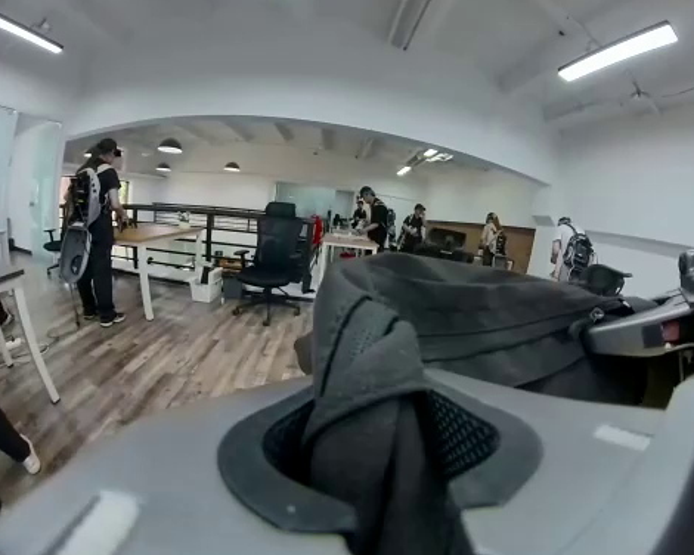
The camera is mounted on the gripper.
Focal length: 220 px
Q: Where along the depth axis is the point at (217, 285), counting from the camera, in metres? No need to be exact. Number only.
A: 2.46
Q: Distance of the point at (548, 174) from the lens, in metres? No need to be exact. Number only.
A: 2.43
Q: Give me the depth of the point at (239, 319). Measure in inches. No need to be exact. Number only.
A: 83
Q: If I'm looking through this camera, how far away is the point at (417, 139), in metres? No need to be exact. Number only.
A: 2.32
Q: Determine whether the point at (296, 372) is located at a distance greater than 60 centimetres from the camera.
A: Yes
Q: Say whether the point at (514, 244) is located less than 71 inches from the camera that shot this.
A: No
